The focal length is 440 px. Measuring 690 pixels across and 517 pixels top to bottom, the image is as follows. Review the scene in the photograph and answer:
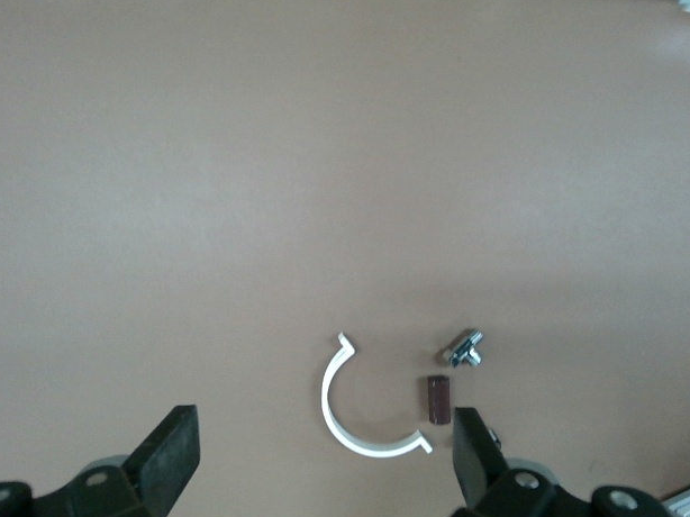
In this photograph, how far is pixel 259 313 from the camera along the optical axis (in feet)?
1.93

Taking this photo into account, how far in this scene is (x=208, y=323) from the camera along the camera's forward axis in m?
0.59

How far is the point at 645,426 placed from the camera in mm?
609

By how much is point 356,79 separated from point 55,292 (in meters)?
0.49

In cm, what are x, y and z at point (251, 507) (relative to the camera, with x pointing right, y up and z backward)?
(-13.0, -34.5, -59.5)

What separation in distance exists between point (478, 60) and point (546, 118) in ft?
0.40

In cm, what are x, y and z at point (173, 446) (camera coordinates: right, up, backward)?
(-5.1, -5.6, -12.9)

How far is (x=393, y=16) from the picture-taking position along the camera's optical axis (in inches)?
22.89

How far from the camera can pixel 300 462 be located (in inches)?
23.43

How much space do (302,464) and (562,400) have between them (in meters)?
0.38

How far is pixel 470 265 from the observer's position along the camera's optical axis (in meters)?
0.59

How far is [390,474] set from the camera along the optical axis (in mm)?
599

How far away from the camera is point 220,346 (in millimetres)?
587

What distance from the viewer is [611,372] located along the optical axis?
1.986 feet

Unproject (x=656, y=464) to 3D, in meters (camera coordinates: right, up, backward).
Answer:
(0.452, -0.299, -0.612)

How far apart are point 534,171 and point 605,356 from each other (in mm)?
282

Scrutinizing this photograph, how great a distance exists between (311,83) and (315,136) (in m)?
0.07

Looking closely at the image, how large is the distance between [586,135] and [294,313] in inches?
18.44
